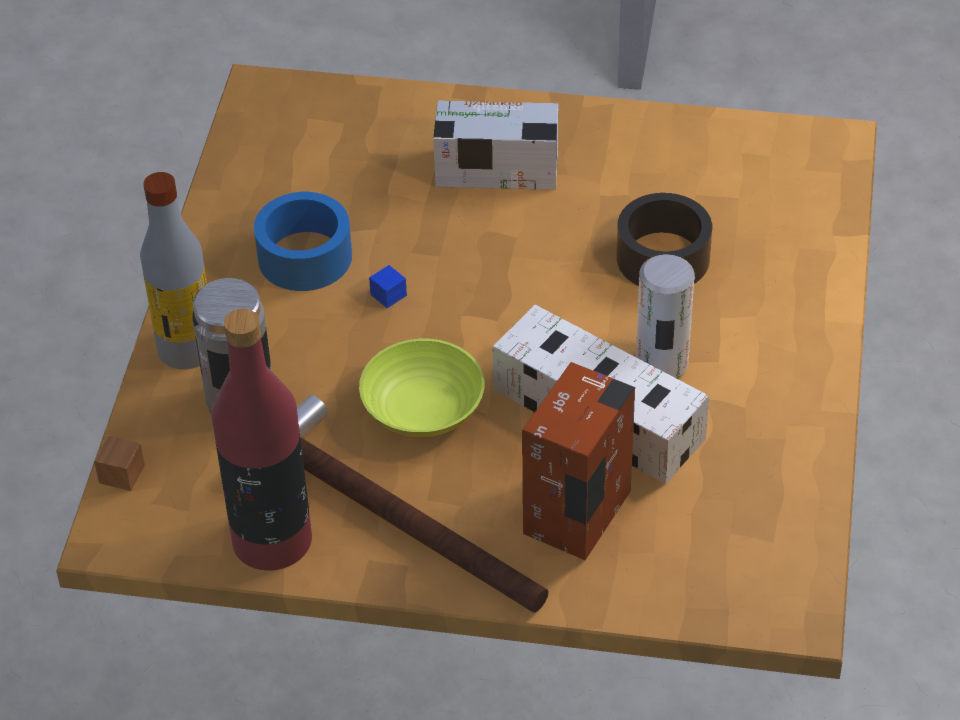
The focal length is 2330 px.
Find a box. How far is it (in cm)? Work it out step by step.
Pixel: (577, 460)
Edge pixels: (572, 554), (580, 365)
Apparent size = √((580 − 572)² + (554 − 365)²) = 189 px
Real size ≈ 18.2 cm
Depth = focal length × real size / apparent size = 2330 × 18.2 / 189 = 224.4 cm
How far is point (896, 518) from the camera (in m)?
3.373
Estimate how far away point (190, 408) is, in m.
2.317
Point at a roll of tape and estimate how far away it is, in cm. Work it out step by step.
Pixel: (299, 220)
Edge pixels: (256, 245), (350, 237)
Apparent size = √((350 − 256)² + (245 − 237)²) = 94 px
Real size ≈ 9.7 cm
Depth = focal length × real size / apparent size = 2330 × 9.7 / 94 = 240.4 cm
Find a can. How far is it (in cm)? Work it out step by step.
Pixel: (665, 313)
Edge pixels: (638, 314), (691, 317)
Apparent size = √((691 − 638)² + (317 − 314)²) = 53 px
Real size ≈ 5.2 cm
Depth = focal length × real size / apparent size = 2330 × 5.2 / 53 = 228.6 cm
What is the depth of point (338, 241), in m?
2.403
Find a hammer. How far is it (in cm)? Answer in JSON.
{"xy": [412, 517], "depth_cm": 218.6}
